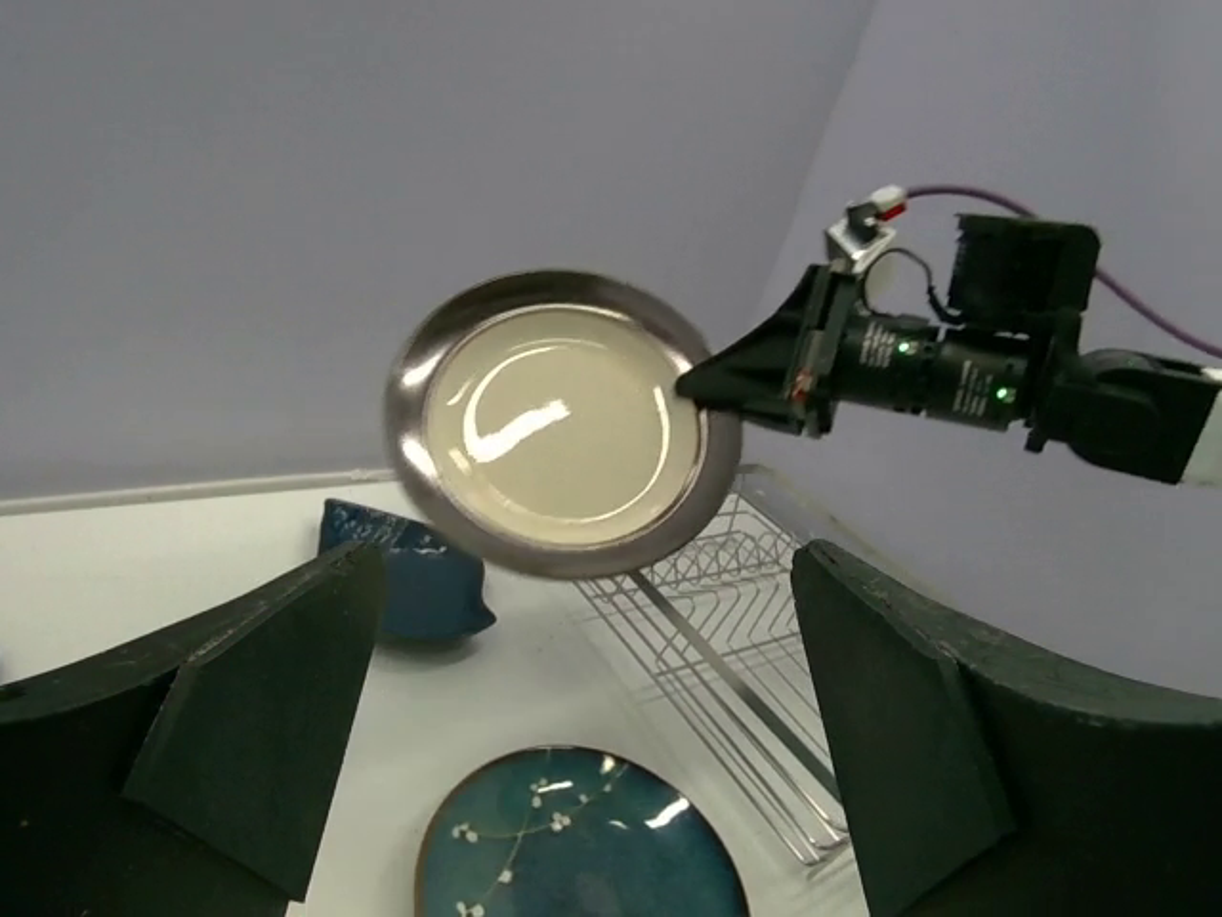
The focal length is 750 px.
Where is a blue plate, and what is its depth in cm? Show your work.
Location: (569, 831)
Edge pixels: (426, 831), (713, 831)
Apparent size = 713 - 426 = 287 px
Actual size ≈ 19.7 cm
Distance = focal length * actual size / apparent size = 750 * 19.7 / 287 = 51.5 cm
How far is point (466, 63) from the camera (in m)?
0.676
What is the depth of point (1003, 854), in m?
0.071
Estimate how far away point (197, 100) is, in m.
0.574
